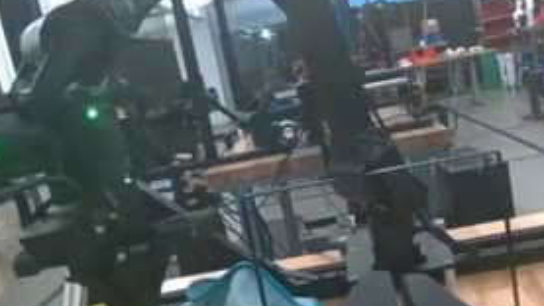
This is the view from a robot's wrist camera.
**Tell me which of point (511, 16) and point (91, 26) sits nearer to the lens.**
Looks like point (91, 26).

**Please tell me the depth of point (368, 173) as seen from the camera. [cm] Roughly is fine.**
Depth: 70 cm.

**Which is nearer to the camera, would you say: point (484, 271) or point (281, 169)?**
Closer: point (484, 271)

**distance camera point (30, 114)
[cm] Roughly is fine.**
Approximately 52 cm.

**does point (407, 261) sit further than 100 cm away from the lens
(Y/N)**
N

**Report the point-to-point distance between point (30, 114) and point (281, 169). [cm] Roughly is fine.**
It comes to 130 cm.

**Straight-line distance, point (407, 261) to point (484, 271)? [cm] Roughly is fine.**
approx 9 cm

